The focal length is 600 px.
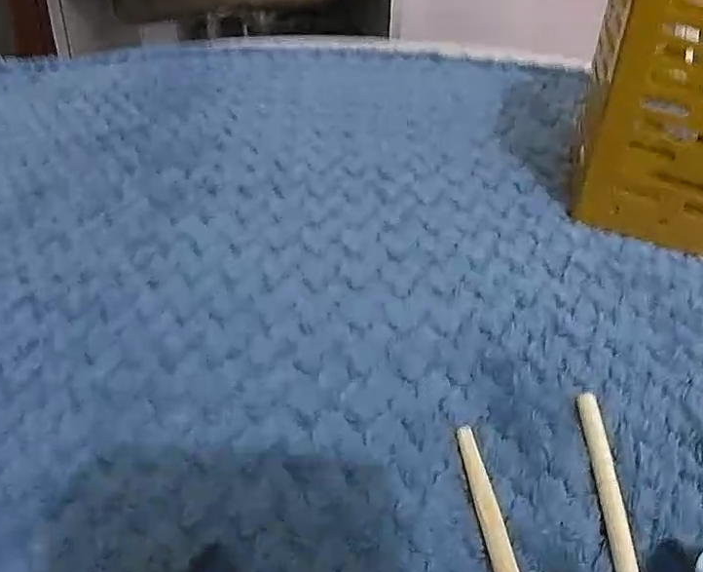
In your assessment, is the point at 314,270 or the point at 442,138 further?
the point at 442,138

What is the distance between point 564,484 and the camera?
0.504 feet

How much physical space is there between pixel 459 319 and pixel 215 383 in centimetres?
8.3

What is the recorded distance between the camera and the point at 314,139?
11.52 inches

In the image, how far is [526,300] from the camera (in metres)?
0.207

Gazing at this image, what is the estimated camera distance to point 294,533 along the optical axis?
0.146m

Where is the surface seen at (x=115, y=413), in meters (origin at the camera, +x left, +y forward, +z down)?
(0.075, 0.175, 0.037)

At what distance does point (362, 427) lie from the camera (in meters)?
0.170

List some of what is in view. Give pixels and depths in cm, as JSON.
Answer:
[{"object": "blue quilted cloth", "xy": [242, 241], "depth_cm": 23.4}]

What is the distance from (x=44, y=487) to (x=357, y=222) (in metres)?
0.152

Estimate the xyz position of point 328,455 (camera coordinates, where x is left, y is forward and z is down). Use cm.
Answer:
(0.7, 16.3, 4.7)

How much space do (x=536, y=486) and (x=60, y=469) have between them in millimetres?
140

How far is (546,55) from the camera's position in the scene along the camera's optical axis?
1.134 meters

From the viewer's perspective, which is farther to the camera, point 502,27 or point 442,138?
point 502,27

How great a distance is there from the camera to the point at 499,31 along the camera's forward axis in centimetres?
108.0

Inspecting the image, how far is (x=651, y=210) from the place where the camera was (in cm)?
22.9

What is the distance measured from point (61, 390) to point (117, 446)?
0.034 m
